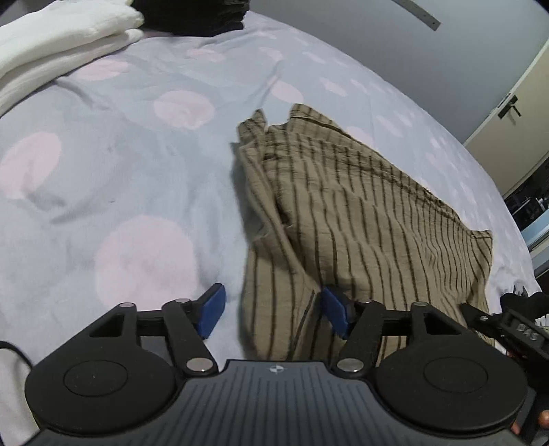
Of the surface at x=303, y=123 and the surface at x=482, y=207, the one in front from the camera's view is the surface at x=303, y=123.
Of the surface at x=140, y=285 and the surface at x=130, y=330, the one sitting further away is the surface at x=140, y=285.
In this image, the depth of the surface at x=284, y=297 is roughly 0.143 metres.
The real-world distance between the surface at x=482, y=207 and the surface at x=130, y=330 is approximately 0.807 metres.
In camera coordinates, the surface at x=333, y=49 has a depth of 0.830 metres.
The surface at x=263, y=196 appears at a camera distance of 0.174 metres.
